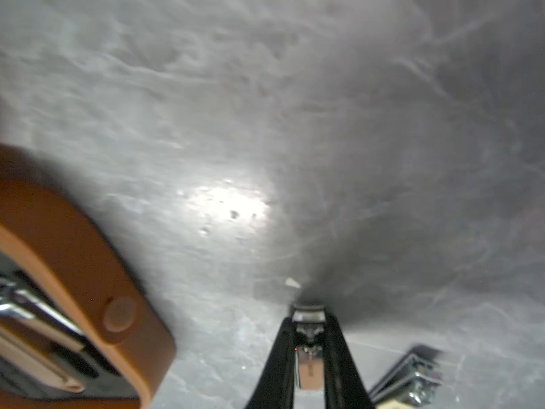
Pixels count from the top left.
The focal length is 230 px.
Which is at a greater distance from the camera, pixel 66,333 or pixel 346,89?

Pixel 66,333.

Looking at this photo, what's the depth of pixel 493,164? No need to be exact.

I'd estimate 59 mm.

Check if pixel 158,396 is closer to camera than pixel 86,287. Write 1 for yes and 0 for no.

0

